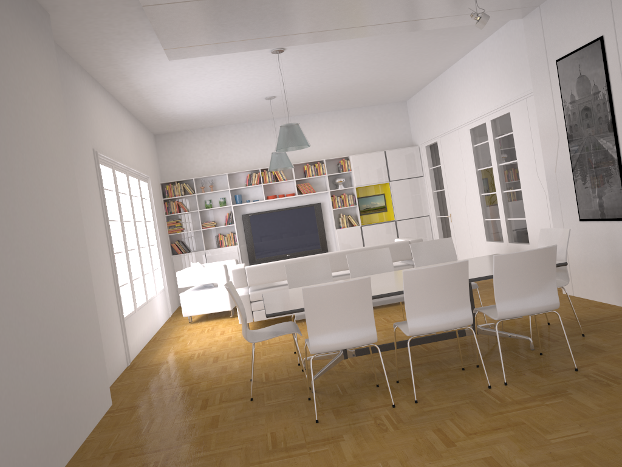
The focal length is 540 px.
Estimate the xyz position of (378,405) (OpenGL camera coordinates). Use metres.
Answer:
(0.47, -1.29, -3.79)

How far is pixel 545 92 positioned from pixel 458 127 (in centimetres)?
293

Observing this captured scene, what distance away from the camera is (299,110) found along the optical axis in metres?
10.8

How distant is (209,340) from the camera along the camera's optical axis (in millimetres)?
6955

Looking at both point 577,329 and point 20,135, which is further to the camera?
point 577,329

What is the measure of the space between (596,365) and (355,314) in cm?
183

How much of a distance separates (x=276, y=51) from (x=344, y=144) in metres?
4.88

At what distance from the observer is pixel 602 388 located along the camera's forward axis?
11.5ft

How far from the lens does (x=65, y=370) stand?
3.84 m

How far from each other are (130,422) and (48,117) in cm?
251

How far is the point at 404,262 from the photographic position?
783cm

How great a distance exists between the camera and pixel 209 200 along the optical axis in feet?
36.3

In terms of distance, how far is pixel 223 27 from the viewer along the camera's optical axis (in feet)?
17.1

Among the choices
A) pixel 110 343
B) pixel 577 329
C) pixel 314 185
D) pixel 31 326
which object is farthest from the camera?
pixel 314 185

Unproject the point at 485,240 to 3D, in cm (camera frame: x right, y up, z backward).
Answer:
(284, -30, -880)

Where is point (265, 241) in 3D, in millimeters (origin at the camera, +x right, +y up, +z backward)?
(-947, -390, -11117)

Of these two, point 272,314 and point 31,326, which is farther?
point 272,314

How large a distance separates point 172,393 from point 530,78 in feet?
18.2

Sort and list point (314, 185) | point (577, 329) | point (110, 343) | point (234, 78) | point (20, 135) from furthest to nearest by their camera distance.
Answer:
point (314, 185)
point (234, 78)
point (110, 343)
point (577, 329)
point (20, 135)

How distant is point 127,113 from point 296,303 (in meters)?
5.64

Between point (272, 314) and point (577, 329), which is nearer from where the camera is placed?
point (272, 314)

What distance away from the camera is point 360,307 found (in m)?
3.69

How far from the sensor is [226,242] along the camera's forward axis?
10.9 meters
